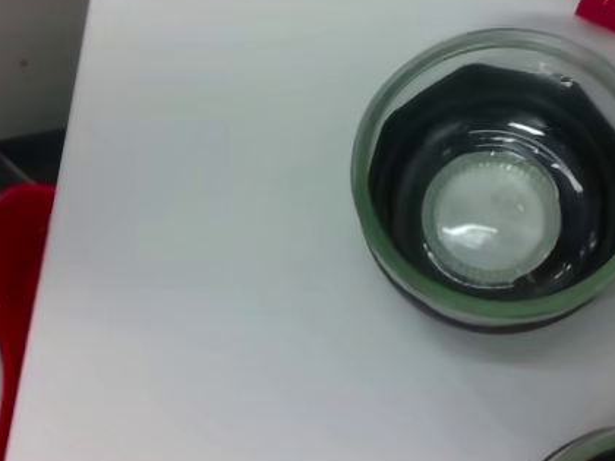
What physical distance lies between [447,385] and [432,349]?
0.036 feet

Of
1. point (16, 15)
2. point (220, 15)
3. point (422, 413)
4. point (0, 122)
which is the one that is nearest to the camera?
point (422, 413)

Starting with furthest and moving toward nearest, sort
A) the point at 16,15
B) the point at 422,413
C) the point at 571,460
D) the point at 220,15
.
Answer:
the point at 16,15, the point at 220,15, the point at 422,413, the point at 571,460

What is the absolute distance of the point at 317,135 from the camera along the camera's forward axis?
0.278 metres

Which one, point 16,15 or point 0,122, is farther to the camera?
point 0,122

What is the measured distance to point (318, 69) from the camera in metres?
0.284

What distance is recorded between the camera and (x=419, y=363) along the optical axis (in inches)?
10.04

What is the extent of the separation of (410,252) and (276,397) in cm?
5.7

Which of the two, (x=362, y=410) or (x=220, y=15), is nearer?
(x=362, y=410)

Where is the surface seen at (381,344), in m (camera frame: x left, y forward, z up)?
(-0.022, 0.258, -0.033)

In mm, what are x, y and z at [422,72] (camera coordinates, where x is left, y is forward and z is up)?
(-30, 231, 42)

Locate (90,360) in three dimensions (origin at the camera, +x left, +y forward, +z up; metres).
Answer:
(0.065, 0.271, -0.039)

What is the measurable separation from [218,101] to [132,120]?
0.029 metres

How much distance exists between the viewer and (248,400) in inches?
10.26

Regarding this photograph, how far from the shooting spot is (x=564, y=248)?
0.253m

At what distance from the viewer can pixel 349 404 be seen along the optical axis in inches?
10.05

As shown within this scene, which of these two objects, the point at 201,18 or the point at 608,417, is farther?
the point at 201,18

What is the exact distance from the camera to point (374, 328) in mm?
260

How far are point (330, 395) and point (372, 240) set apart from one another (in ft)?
0.191

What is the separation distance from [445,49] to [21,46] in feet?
2.405

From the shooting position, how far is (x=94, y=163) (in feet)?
0.944

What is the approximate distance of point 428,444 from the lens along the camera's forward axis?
249 millimetres

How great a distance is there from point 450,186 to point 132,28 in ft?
0.395
